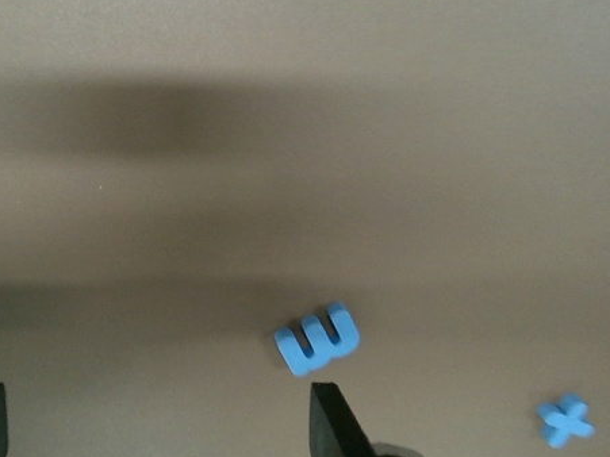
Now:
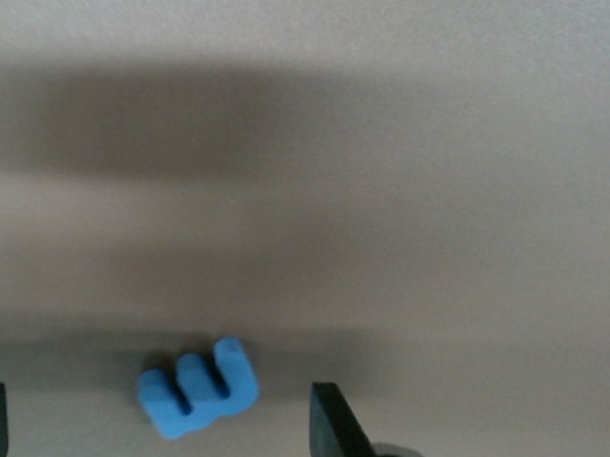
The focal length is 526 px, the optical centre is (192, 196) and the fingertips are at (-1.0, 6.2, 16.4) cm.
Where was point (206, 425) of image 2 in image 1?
[324, 364]
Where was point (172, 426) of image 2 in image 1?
[300, 366]
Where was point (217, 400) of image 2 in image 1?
[330, 346]
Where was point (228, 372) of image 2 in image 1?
[338, 325]
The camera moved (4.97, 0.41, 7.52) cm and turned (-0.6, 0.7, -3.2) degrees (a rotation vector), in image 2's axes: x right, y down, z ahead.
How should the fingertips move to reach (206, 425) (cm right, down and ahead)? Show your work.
In image 1: (324, 364)
Lens distortion: small
Corrected for the turn = (324, 364) rotated by (0.6, -0.7, 3.2) degrees = (307, 364)
Disparity in x = 307 - 206 = 101 px
Pixels from centre = 307 - 192 = 115 px
Depth = (focal length · move right - pixels from centre · move ahead) / disparity = (526 · 4.97 - 115 · 7.52) / 101 = (2614.22 - 864.8) / 101 = 1749.42 / 101 = 17.3 cm
Right of the camera = (x - centre x) · depth / focal length = (206 - 192) · 17.3 / 526 = 0.5 cm
Down from the camera = (y - centre y) · depth / focal length = (425 - 196) · 17.3 / 526 = 7.5 cm
Offset = (right, down, depth) - fingertips = (0.5, 7.5, 17.3) - (-1.0, 6.2, 16.4) = (1.5, 1.3, 0.9) cm
Is that point where the fingertips would close? maybe
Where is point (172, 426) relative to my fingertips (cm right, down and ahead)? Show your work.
In image 1: (300, 366)
Lens distortion: small
Corrected for the turn = (300, 366) rotated by (0.6, -0.7, 3.2) degrees = (284, 365)
Disparity in x = 284 - 172 = 112 px
Pixels from centre = 284 - 192 = 92 px
Depth = (focal length · move right - pixels from centre · move ahead) / disparity = (526 · 4.97 - 92 · 7.52) / 112 = (2614.22 - 691.84) / 112 = 1922.38 / 112 = 17.2 cm
Right of the camera = (x - centre x) · depth / focal length = (172 - 192) · 17.2 / 526 = -0.7 cm
Down from the camera = (y - centre y) · depth / focal length = (426 - 196) · 17.2 / 526 = 7.5 cm
Offset = (right, down, depth) - fingertips = (-0.7, 7.5, 17.2) - (-1.0, 6.2, 16.4) = (0.3, 1.3, 0.8) cm
Is that point where the fingertips would close? maybe
